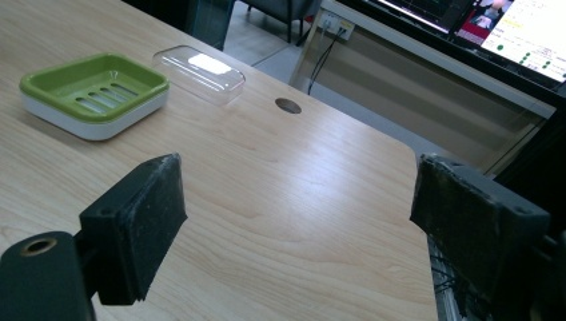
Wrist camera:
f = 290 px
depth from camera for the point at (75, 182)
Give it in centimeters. 24.6 cm.
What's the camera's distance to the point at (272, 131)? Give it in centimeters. 40.8 cm.
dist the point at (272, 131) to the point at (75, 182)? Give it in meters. 0.237 m.
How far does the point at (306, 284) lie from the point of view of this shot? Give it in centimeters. 24.4 cm.
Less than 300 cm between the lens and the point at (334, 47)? Yes.
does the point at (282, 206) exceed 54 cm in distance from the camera No.
